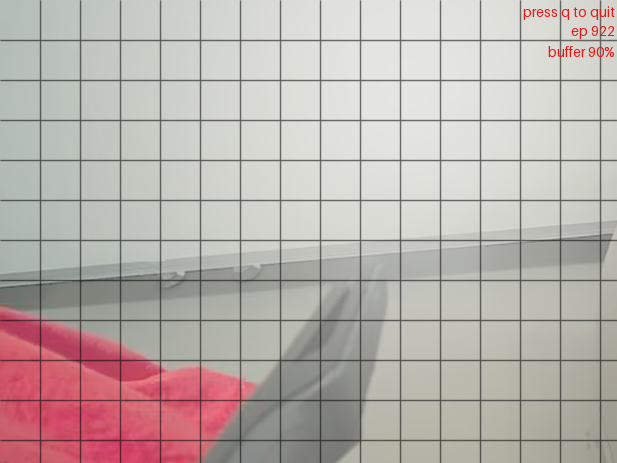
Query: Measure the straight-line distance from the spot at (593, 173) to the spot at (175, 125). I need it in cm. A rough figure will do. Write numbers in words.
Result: forty-eight centimetres
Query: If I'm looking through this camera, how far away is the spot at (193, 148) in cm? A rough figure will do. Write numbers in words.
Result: seventy-seven centimetres
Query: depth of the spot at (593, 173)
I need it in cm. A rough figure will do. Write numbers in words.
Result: sixty-seven centimetres
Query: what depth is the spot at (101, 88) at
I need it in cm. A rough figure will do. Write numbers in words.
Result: seventy-five centimetres
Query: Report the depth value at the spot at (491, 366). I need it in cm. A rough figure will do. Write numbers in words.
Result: sixty-eight centimetres
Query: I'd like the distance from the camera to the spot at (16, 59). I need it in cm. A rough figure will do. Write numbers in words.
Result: seventy-six centimetres
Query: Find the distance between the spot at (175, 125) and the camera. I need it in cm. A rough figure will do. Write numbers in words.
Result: seventy-six centimetres
